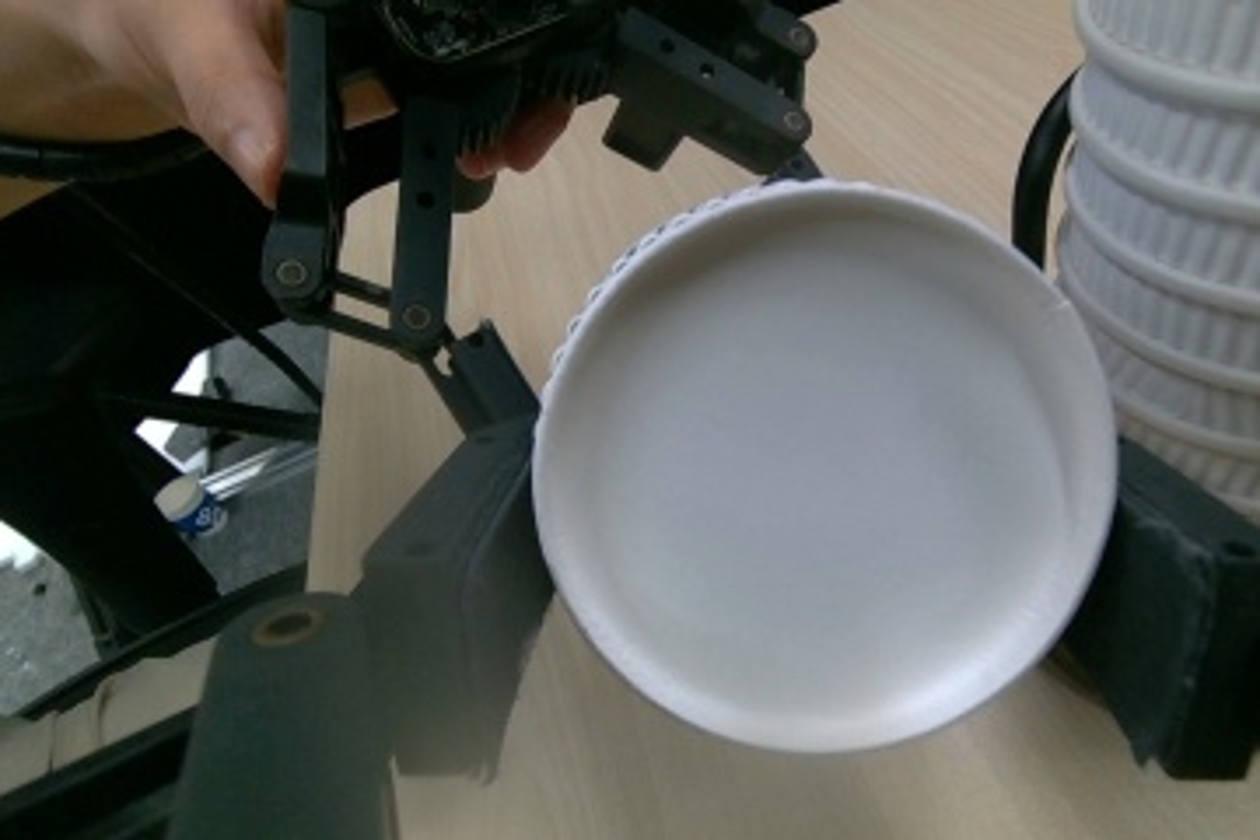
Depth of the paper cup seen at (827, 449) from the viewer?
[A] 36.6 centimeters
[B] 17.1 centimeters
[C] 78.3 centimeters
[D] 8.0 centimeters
[D]
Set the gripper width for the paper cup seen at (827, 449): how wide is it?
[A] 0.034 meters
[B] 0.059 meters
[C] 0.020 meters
[B]
